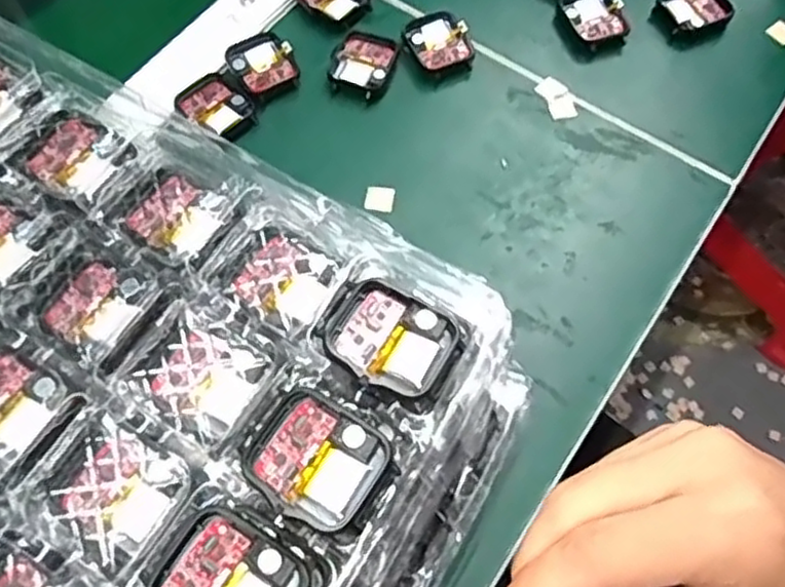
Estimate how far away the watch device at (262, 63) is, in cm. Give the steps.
Endpoints: (232, 77), (293, 47)
True size ≈ 4.2 cm
Size in the image = sqrt((293 - 232)^2 + (77 - 47)^2) = 68 px
Focal length ≈ 720 px
Depth = focal length * true size / size in the image = 720 * 4.2 / 68 = 44.5 cm
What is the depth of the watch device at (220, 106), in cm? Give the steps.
Endpoints: (190, 85), (244, 133)
True size ≈ 4.4 cm
Size in the image = sqrt((244 - 190)^2 + (133 - 85)^2) = 72 px
Depth = focal length * true size / size in the image = 720 * 4.4 / 72 = 44.0 cm
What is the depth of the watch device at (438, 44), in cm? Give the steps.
Endpoints: (404, 46), (468, 26)
True size ≈ 4.2 cm
Size in the image = sqrt((468 - 404)^2 + (46 - 26)^2) = 67 px
Depth = focal length * true size / size in the image = 720 * 4.2 / 67 = 45.1 cm
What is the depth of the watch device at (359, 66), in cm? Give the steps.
Endpoints: (384, 37), (366, 102)
True size ≈ 4.2 cm
Size in the image = sqrt((384 - 366)^2 + (102 - 37)^2) = 67 px
Depth = focal length * true size / size in the image = 720 * 4.2 / 67 = 45.1 cm
